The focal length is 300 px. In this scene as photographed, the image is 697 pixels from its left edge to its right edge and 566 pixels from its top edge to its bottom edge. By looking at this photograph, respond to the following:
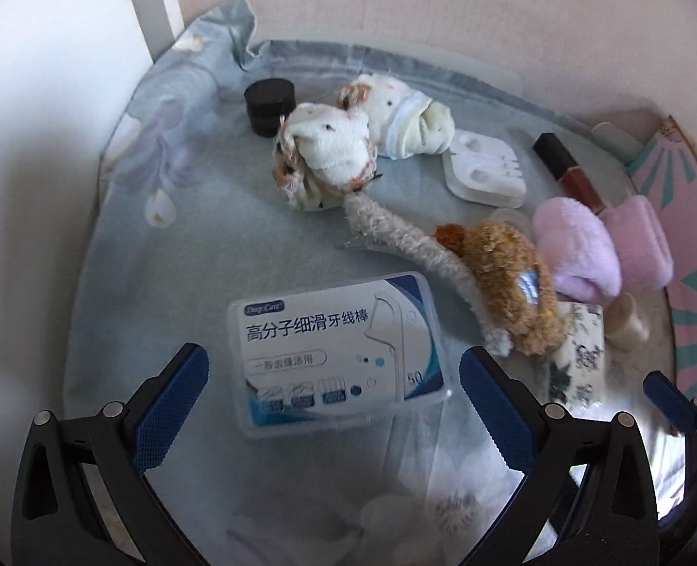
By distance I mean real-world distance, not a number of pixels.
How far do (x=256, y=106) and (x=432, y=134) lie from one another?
11.5cm

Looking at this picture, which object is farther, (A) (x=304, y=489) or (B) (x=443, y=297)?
(B) (x=443, y=297)

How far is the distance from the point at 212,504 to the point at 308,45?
338 millimetres

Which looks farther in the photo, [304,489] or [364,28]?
[364,28]

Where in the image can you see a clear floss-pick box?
[340, 350]

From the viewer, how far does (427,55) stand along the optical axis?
0.679ft

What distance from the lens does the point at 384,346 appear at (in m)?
0.13

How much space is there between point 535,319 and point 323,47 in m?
0.27

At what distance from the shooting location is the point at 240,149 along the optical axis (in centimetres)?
17.3

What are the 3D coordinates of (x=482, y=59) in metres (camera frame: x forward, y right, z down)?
(0.200, 0.129, -0.209)

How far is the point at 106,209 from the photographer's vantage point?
13.8 cm

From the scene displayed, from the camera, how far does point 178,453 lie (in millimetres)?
106

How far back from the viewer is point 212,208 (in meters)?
0.15

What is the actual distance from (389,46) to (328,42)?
0.06 metres

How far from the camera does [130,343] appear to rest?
4.78 inches

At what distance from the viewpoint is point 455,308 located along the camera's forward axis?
0.15 m

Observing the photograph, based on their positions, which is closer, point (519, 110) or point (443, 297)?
point (443, 297)

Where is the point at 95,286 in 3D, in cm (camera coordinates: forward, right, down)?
(12.8, -14.9, 0.3)
